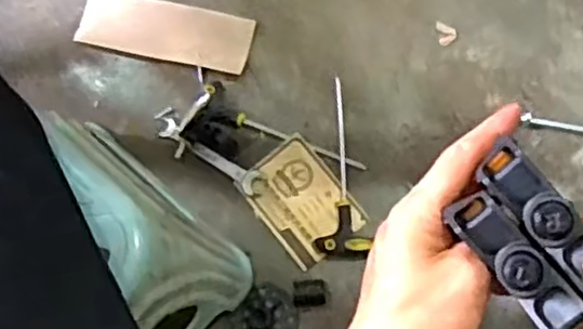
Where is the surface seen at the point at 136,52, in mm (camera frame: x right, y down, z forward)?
(-181, -131, 867)

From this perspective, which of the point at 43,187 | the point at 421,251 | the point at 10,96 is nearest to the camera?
the point at 421,251

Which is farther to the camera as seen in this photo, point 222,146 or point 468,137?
point 222,146

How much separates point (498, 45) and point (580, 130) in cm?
13.5

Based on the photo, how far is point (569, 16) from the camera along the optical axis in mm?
855

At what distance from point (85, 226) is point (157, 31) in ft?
1.243

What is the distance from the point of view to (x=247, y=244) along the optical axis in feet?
2.618

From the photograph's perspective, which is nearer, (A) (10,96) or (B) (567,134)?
(A) (10,96)

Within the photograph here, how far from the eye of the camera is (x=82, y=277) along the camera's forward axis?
0.512 meters

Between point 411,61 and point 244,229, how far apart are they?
275 mm

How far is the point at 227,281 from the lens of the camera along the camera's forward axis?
72.5 centimetres

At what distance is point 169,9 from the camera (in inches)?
34.67

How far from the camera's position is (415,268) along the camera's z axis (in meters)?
0.362

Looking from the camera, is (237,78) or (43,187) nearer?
(43,187)

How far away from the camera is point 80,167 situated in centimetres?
60.7

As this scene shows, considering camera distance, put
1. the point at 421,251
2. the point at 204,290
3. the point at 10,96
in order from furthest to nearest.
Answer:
the point at 204,290, the point at 10,96, the point at 421,251

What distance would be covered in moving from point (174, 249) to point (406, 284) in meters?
0.302

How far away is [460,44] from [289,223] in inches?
11.46

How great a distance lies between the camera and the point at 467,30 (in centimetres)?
85.0

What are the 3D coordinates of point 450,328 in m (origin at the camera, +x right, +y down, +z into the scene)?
(0.077, 0.080, 0.352)

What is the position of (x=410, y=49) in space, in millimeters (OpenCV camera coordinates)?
(140, -136, 853)

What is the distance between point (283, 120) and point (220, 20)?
148 mm

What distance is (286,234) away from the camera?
31.34 inches
